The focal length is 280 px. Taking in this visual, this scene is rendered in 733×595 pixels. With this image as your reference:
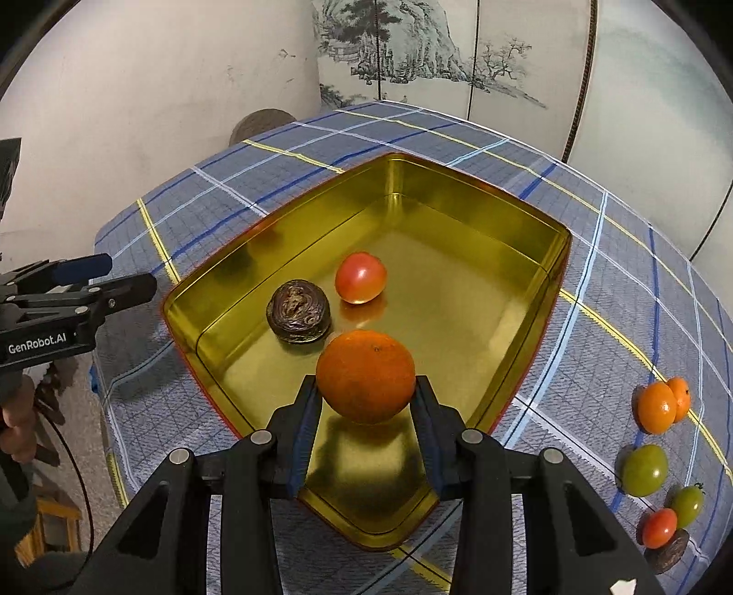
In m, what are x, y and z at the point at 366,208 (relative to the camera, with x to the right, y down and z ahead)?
(0.001, -0.094, 0.249)

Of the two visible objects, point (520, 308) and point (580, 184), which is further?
point (580, 184)

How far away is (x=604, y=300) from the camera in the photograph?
0.185 metres

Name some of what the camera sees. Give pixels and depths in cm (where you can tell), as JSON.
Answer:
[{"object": "dark wrinkled fruit", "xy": [299, 311], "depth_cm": 15.9}, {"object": "red tomato", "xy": [659, 527]}, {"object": "gold tin", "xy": [481, 202], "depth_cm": 20.9}]

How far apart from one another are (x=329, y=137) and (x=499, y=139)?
11.78 inches

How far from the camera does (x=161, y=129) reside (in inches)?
36.54

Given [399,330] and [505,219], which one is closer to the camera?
[399,330]

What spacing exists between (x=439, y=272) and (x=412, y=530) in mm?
172

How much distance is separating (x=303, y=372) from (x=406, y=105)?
636 millimetres

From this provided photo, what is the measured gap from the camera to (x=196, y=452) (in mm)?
130

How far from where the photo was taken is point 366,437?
0.139 meters

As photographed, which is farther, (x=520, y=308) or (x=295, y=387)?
(x=520, y=308)

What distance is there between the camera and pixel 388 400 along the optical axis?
0.100 m

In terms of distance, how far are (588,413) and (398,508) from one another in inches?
5.36

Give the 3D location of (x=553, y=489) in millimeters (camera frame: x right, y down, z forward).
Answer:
(49, 46, 49)

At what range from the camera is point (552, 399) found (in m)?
0.143

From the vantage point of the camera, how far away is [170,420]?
0.141m

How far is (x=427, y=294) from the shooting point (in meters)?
0.192
